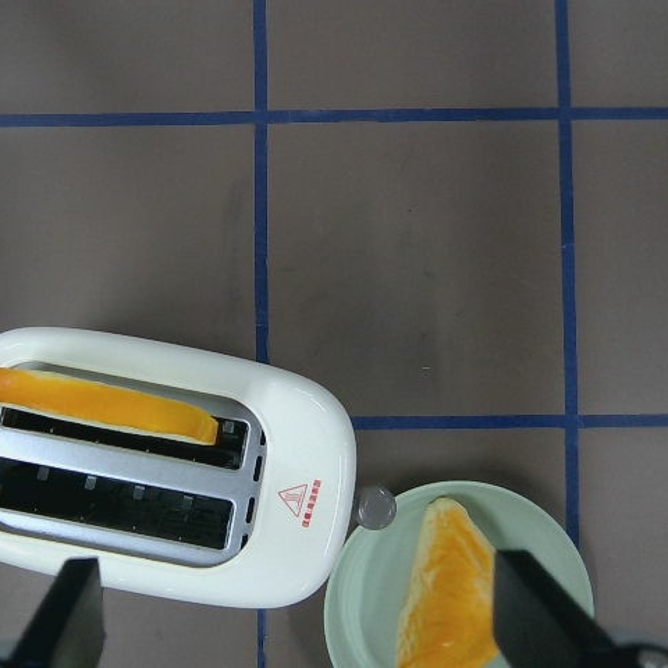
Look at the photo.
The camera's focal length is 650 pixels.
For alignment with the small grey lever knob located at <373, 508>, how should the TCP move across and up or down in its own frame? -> 57 millimeters right; 56 millimeters down
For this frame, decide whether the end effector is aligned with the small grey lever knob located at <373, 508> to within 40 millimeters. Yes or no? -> no
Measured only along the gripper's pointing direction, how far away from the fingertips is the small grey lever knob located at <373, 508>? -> ~188 millimeters
